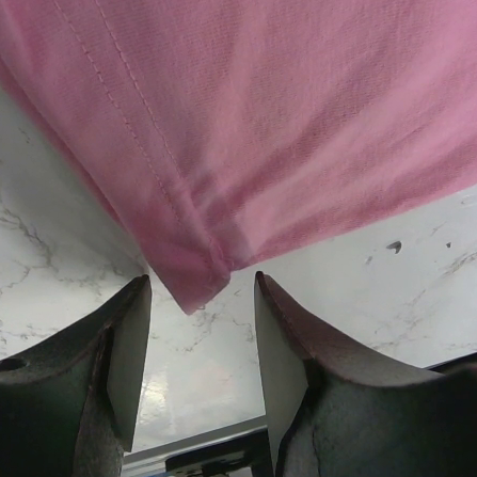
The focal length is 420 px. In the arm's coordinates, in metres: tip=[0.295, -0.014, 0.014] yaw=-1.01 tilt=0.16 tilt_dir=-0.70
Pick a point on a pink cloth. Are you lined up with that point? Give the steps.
Pink cloth: pixel (254, 115)
Where the gripper would land: (199, 282)
Gap right in the picture ≈ 0.015 m
Gap up in the picture ≈ 0.064 m
Picture right, in the arm's axes = (cos(yaw), sin(yaw)) = (cos(-1.01), sin(-1.01)) = (0.532, -0.847)
Picture up, in the arm's axes = (-sin(yaw), cos(yaw)) = (0.847, 0.532)
Move = gap right × picture right + gap up × picture up = 0.015 × (0.532, -0.847) + 0.064 × (0.847, 0.532) = (0.062, 0.021) m
Target = tip + move = (0.295, -0.014) + (0.062, 0.021) = (0.357, 0.007) m
Distance to move = √(0.062² + 0.021²) = 0.065 m
Lined up (within 0.02 m)? 0.065 ≥ 0.02, so no
